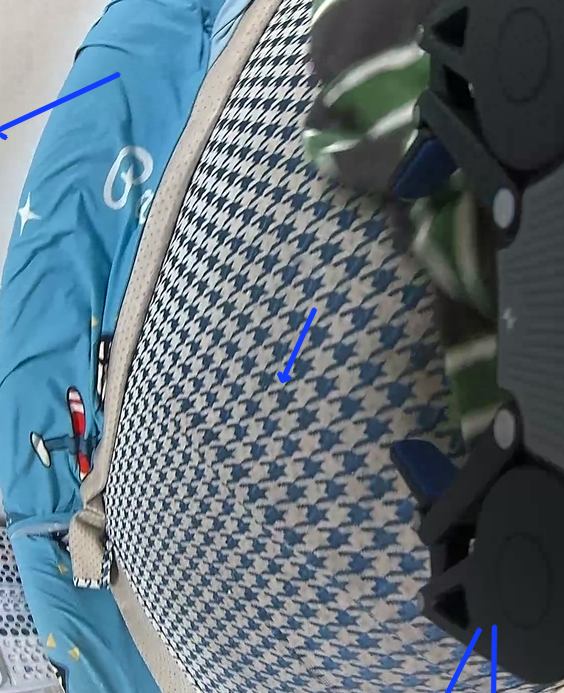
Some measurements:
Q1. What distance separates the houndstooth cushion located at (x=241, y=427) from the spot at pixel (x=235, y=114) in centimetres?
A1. 28.5 centimeters

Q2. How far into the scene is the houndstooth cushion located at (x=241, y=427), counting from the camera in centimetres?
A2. 27.5 centimeters

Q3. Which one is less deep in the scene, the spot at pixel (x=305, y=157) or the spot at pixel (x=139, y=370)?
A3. The spot at pixel (x=305, y=157)

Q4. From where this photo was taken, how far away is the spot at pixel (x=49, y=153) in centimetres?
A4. 31.2 centimeters

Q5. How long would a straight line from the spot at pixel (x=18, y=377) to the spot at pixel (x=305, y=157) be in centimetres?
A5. 44.0 centimeters

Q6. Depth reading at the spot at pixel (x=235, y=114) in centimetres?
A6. 30.6 centimeters

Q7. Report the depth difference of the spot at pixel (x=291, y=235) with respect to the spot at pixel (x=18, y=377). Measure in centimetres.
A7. -15.5 centimeters

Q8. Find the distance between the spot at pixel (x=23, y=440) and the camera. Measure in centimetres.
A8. 44.0 centimeters

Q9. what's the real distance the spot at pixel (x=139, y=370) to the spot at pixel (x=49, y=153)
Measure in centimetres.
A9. 27.0 centimeters

